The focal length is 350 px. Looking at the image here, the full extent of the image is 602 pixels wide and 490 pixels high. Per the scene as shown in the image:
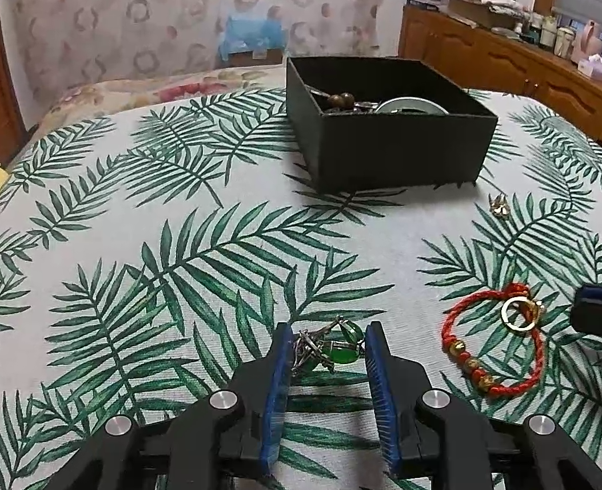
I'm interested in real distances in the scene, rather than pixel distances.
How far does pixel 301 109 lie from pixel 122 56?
78.66 inches

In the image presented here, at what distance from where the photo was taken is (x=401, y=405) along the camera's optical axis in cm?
7.9

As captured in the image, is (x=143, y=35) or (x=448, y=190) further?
(x=143, y=35)

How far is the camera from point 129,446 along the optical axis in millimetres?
63

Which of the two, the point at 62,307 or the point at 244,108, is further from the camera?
the point at 244,108

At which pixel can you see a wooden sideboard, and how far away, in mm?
(531, 68), 1137 mm

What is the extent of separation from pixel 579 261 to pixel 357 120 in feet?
0.588

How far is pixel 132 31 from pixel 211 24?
0.461 meters

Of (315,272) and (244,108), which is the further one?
(244,108)

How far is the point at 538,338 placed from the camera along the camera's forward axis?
14.6 centimetres

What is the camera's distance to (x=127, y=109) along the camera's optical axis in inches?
39.82

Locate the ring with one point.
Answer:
(521, 312)

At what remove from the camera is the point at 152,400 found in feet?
0.424

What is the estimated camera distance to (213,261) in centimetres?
18.5

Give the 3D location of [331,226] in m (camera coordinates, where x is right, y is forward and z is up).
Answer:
(0.018, 0.206, 0.011)

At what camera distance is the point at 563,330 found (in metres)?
0.150

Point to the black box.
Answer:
(388,142)

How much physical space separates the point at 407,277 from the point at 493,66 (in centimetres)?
168.6

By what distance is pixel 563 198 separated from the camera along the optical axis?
238 millimetres

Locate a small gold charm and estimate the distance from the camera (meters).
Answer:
(501, 206), 0.223 meters

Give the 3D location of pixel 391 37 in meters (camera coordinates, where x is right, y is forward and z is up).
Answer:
(0.574, 1.989, 1.381)

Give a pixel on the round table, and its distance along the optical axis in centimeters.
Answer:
(131, 228), 20.3 centimeters
